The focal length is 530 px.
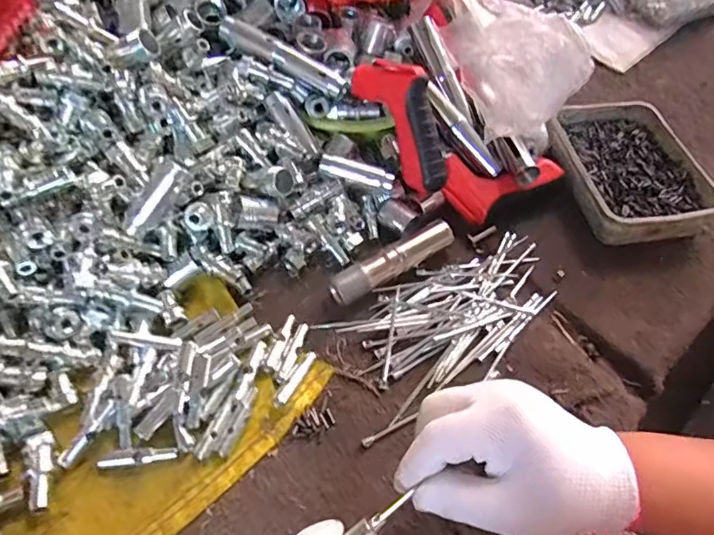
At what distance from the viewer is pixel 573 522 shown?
0.909ft

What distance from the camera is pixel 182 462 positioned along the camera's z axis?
395 millimetres

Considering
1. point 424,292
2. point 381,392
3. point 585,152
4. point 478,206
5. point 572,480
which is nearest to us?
point 572,480

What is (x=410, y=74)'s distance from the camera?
0.491 meters

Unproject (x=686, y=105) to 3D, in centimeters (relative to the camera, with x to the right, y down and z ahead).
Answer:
(46.4, -22.9, 70.4)

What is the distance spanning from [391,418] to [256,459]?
0.103m

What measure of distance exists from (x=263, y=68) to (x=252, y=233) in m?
0.171

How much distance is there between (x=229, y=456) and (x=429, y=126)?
0.334 m

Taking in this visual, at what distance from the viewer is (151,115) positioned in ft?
1.636

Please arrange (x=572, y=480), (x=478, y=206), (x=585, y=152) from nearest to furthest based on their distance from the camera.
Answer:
(x=572, y=480) → (x=478, y=206) → (x=585, y=152)

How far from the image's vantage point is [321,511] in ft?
1.225

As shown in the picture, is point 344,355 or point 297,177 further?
point 297,177

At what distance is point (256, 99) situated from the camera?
534 millimetres

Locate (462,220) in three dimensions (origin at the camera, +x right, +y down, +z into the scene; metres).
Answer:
(0.108, -0.047, 0.529)

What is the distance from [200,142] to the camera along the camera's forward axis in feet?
1.663

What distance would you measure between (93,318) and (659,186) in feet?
1.804

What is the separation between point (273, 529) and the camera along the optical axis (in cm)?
36.9

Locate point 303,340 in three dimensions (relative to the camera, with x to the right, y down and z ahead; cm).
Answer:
(-4.3, 6.1, 45.1)

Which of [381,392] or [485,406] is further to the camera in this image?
[381,392]

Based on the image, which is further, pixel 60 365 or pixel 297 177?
pixel 297 177

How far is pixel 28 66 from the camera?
45.5cm

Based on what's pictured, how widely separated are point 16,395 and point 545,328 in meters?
0.420

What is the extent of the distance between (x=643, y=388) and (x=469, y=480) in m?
0.237
